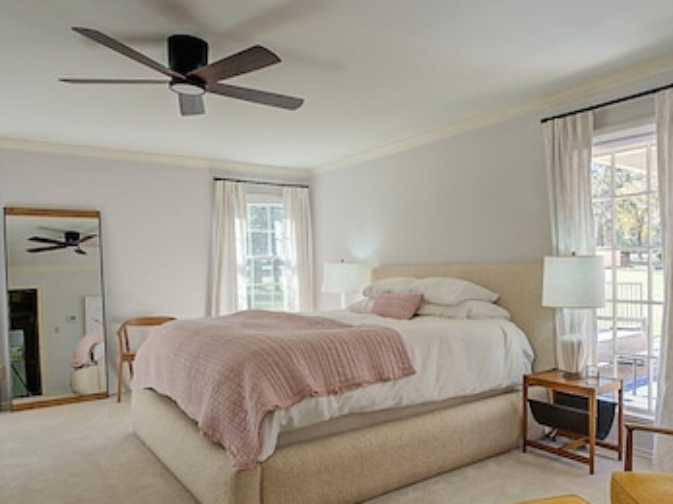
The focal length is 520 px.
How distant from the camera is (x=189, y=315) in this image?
6.25 m

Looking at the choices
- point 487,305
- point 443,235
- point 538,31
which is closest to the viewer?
point 538,31

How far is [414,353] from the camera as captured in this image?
3.05 meters

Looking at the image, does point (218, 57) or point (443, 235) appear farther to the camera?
point (443, 235)

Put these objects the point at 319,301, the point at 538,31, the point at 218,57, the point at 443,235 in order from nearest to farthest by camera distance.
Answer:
the point at 538,31 → the point at 218,57 → the point at 443,235 → the point at 319,301

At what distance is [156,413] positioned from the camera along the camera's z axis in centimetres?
360

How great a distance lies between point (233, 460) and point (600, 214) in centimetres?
300

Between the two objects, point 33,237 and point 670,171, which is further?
point 33,237

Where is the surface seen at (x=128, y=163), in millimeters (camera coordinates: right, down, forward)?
(-2134, -908, 5998)

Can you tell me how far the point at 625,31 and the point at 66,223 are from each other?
522 centimetres

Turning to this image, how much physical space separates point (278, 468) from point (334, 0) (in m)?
2.27

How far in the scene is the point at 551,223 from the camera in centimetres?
366

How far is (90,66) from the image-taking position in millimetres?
3590

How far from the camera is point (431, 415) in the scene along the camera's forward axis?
3043 mm

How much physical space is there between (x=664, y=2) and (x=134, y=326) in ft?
17.6

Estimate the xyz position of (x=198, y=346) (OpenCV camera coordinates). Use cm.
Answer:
(-77, 56, 315)

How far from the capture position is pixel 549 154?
144 inches

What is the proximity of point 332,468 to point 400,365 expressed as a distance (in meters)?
0.68

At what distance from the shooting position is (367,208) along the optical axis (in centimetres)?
590

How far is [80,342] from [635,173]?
5.36 metres

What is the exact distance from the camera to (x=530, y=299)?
12.5ft

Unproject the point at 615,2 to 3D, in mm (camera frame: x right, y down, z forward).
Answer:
(1402, -1240, 2472)

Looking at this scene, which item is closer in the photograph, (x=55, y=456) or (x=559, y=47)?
(x=559, y=47)
